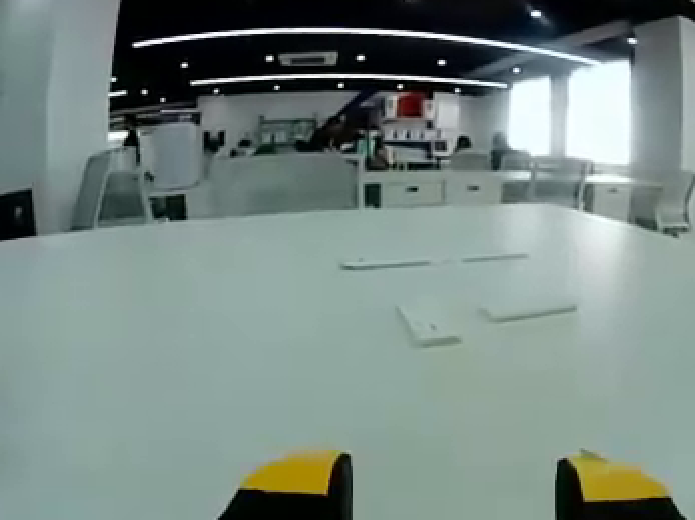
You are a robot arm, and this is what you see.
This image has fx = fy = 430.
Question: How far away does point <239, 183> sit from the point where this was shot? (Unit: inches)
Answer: It's 50.0 inches away.

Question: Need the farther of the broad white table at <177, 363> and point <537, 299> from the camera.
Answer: Farther: point <537, 299>

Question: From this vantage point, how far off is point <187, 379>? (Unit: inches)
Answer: It's roughly 12.7 inches from the lens.

